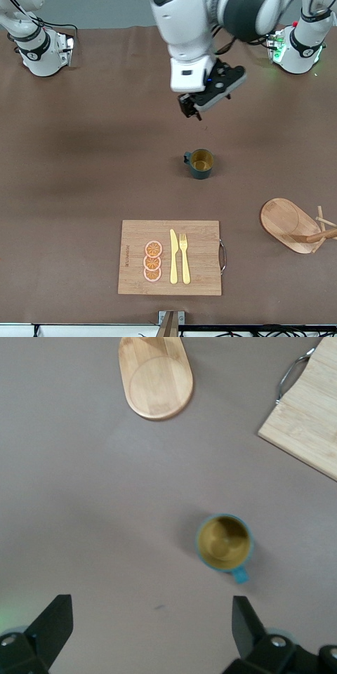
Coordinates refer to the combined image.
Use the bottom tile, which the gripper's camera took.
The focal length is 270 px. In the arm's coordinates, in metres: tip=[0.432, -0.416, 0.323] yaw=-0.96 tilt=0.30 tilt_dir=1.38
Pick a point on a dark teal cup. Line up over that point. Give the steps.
Dark teal cup: at (225, 541)
Where the gripper would land: (204, 565)
Error right in the image: about 0.040 m
Error up in the image: about 0.043 m
Image right, in the arm's axes = (cos(yaw), sin(yaw)) = (cos(-0.96), sin(-0.96)) = (0.574, -0.819)
Image up, in the arm's axes = (-sin(yaw), cos(yaw)) = (0.819, 0.574)
Move = error right * image right + error up * image up = 0.040 * (0.574, -0.819) + 0.043 * (0.819, 0.574) = (0.058, -0.008) m
Goal = tip + move = (0.432, -0.416) + (0.058, -0.008) = (0.490, -0.424) m
Length of the move = sqrt(0.058^2 + (-0.008)^2) = 0.059 m
Lined up already (within 0.02 m)? 0.059 >= 0.02, so no
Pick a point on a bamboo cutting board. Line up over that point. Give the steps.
Bamboo cutting board: at (315, 414)
Where the gripper would land: (204, 565)
Error right in the image: about 0.197 m
Error up in the image: about 0.252 m
Image right, in the arm's axes = (cos(yaw), sin(yaw)) = (cos(-0.96), sin(-0.96)) = (0.574, -0.819)
Image up, in the arm's axes = (-sin(yaw), cos(yaw)) = (0.819, 0.574)
Move = error right * image right + error up * image up = 0.197 * (0.574, -0.819) + 0.252 * (0.819, 0.574) = (0.319, -0.017) m
Goal = tip + move = (0.432, -0.416) + (0.319, -0.017) = (0.751, -0.433) m
Length of the move = sqrt(0.319^2 + (-0.017)^2) = 0.319 m
Lined up already (within 0.02 m)? 0.319 >= 0.02, so no
